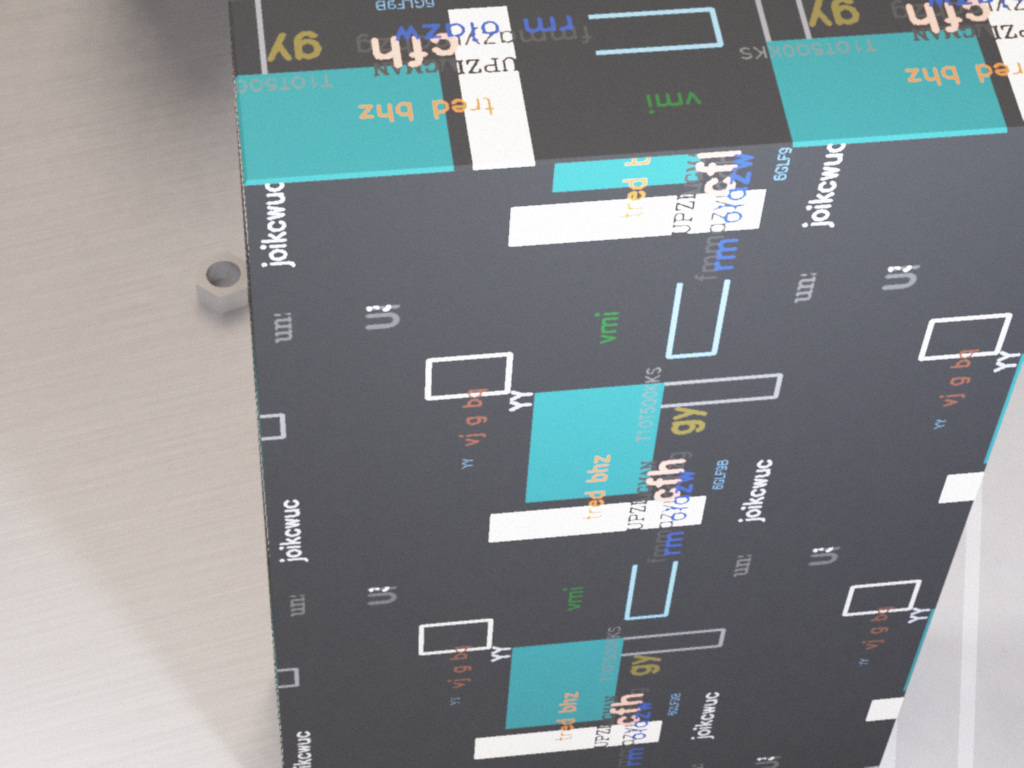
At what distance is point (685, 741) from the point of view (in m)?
0.77

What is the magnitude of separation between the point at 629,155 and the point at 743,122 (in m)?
0.03

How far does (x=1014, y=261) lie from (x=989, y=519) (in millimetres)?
292

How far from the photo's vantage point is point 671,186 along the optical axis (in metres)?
0.55

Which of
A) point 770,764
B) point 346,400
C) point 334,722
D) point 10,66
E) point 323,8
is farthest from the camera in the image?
point 10,66

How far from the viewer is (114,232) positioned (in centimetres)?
92.7

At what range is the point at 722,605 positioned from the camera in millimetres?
706

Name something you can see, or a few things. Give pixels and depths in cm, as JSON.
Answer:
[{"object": "nut", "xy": [219, 271], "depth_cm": 91.2}]

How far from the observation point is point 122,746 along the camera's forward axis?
79.8cm

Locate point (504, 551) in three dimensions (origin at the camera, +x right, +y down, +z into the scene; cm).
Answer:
(-0.2, 4.6, 66.6)

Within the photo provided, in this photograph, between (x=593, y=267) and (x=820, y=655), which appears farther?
(x=820, y=655)

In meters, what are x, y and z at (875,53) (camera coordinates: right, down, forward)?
(0.084, -0.077, 0.562)

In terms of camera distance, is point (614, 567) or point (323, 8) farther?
point (614, 567)

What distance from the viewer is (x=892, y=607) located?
720 mm

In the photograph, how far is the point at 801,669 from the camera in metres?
0.74

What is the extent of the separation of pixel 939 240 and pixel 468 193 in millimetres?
118

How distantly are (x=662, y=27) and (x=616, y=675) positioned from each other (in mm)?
239

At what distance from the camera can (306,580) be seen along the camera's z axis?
66.5 centimetres
